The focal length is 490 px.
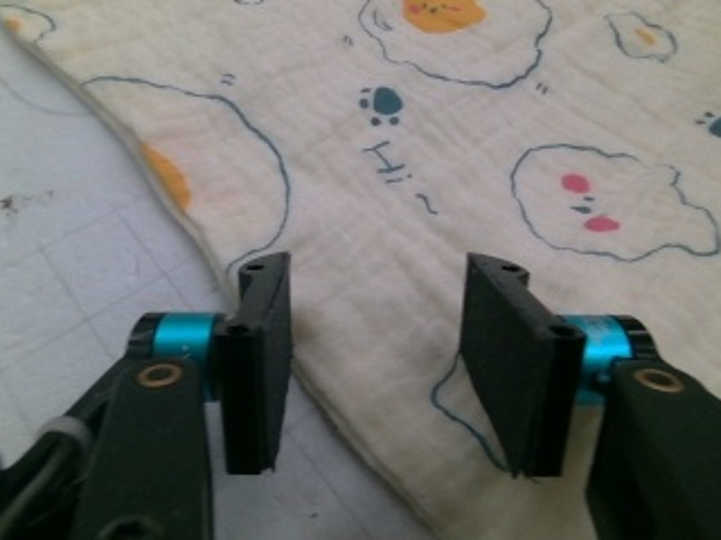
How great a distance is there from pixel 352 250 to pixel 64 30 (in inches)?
5.09

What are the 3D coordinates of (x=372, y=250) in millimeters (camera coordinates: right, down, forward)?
(3, -5, 132)

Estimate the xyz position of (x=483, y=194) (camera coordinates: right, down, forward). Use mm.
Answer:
(36, -23, 149)

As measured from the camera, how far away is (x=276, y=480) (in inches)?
3.86

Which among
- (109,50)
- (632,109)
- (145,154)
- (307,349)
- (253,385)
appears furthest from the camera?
(632,109)

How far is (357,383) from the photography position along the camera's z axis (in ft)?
0.365

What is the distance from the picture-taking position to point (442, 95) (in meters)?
0.171

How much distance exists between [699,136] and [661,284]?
0.075 metres

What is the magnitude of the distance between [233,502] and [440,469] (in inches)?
1.70

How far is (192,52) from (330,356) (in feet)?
0.388

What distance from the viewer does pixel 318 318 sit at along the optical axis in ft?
0.389

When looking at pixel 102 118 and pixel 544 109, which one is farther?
pixel 544 109

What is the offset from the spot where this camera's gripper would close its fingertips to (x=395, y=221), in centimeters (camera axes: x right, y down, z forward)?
(0.7, -2.1, 2.4)

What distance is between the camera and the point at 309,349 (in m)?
0.114

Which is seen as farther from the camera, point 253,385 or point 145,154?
point 145,154

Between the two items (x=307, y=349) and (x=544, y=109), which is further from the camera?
(x=544, y=109)

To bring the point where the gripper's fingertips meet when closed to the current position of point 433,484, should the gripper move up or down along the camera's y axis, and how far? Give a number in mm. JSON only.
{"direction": "down", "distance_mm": 37}

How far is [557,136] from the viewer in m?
0.168

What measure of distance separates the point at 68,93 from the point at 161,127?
0.107 feet

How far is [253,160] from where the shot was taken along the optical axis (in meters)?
0.142

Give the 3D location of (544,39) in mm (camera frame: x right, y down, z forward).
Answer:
(73, -93, 199)

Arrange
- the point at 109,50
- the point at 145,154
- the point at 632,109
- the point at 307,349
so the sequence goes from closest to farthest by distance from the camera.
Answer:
1. the point at 307,349
2. the point at 145,154
3. the point at 109,50
4. the point at 632,109

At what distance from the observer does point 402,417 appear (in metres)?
0.109

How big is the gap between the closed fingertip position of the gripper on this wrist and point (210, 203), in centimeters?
5.4

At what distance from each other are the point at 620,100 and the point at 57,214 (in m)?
0.192

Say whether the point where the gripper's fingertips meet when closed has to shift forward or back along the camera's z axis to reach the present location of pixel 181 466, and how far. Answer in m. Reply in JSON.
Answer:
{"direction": "back", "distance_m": 0.063}

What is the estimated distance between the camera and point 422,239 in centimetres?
13.6
